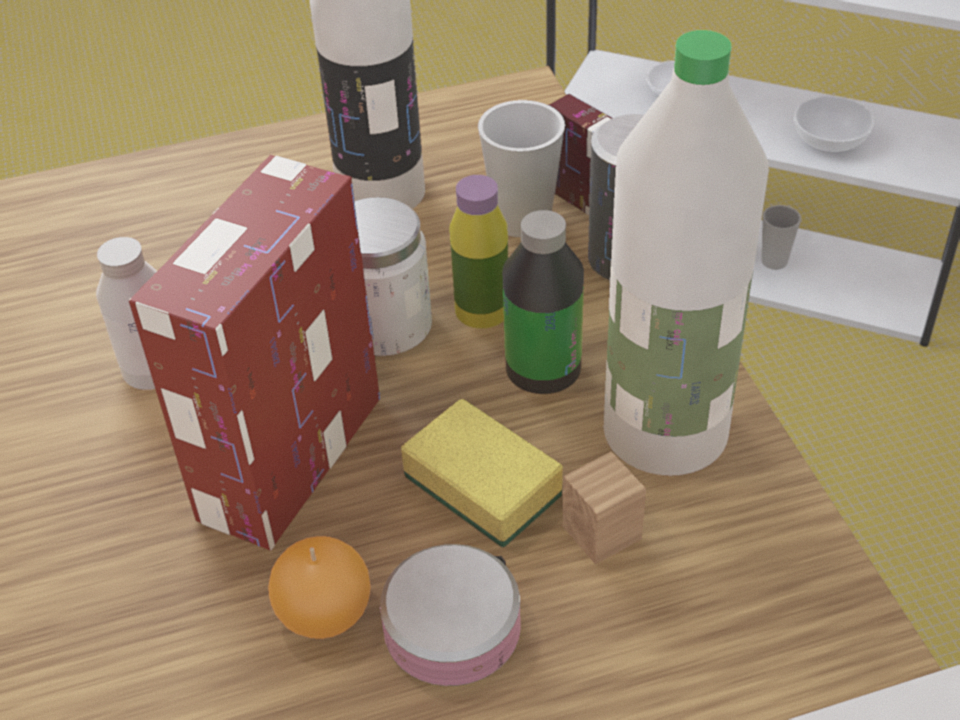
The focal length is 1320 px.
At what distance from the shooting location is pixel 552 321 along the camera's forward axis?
2.980 ft

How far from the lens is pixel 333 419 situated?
2.945 feet

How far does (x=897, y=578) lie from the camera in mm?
1925

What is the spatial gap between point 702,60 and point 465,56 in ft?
7.566

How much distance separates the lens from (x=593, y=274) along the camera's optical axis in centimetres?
105.0

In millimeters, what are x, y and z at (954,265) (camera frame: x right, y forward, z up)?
(865, 2400, 172)

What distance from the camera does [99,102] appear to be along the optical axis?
9.403 ft

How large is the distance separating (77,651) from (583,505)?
1.078ft

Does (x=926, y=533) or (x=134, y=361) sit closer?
(x=134, y=361)

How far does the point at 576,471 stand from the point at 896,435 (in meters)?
1.418

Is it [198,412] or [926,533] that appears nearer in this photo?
[198,412]

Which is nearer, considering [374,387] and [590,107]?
[374,387]

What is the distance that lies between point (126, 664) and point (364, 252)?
0.316 metres

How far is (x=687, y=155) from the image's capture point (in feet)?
2.393

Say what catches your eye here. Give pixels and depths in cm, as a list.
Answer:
- cup (523, 166): 102.4 cm
- block (603, 507): 81.8 cm

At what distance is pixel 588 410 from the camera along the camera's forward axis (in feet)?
3.108

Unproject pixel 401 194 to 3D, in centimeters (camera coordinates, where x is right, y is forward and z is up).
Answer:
(-6.5, 109.8, 13.8)

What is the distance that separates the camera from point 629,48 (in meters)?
2.944
